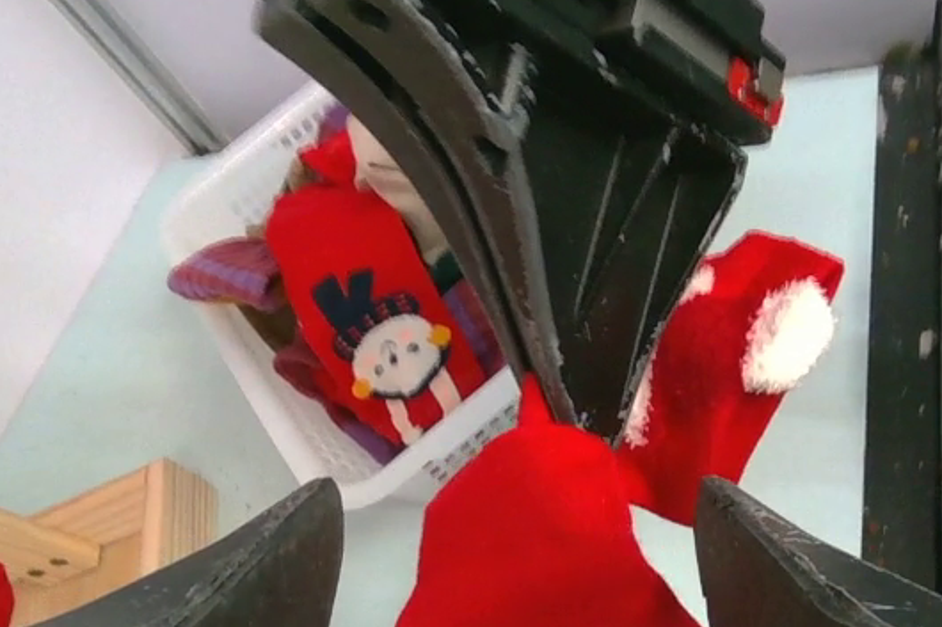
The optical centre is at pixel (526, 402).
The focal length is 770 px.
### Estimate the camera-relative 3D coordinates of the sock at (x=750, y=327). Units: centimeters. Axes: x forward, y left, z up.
(17.4, -5.1, 1.7)

